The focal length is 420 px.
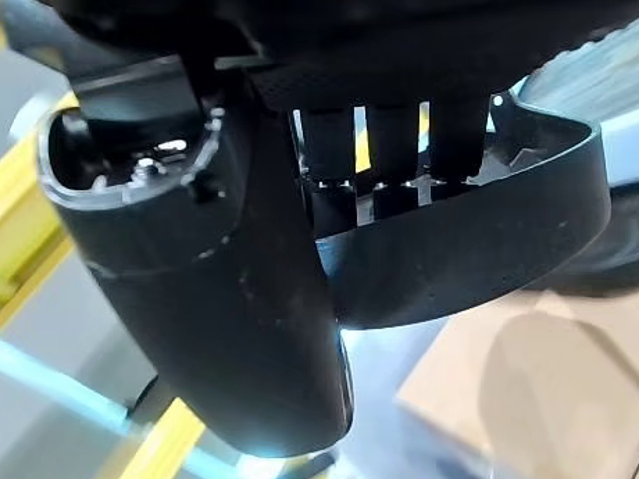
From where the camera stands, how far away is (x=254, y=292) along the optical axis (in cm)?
6.2

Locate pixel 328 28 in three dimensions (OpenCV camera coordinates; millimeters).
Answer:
(1, -26, 54)

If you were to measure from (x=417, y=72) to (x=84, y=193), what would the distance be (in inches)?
1.95

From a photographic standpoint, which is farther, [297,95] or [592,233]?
[592,233]

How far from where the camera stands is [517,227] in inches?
3.67

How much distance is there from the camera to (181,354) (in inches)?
2.66

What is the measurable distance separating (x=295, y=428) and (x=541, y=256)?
0.067 metres

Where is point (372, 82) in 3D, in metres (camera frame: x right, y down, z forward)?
(0.008, -0.024, 0.066)

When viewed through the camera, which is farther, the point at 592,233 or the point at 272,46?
the point at 592,233

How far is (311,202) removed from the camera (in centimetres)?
12.6

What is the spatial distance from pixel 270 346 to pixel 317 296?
1.2cm

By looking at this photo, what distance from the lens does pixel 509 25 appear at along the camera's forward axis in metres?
0.055

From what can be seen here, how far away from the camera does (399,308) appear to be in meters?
0.099

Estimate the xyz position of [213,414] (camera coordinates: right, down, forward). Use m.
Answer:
(-0.020, 0.033, 0.079)

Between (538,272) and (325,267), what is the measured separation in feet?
0.166

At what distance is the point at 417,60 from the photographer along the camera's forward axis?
0.061 metres

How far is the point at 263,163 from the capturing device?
0.063 m

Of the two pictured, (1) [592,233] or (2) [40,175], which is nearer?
(2) [40,175]

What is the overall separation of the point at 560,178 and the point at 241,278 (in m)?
0.075

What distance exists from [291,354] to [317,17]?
5.0cm

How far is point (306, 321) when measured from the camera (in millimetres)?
71
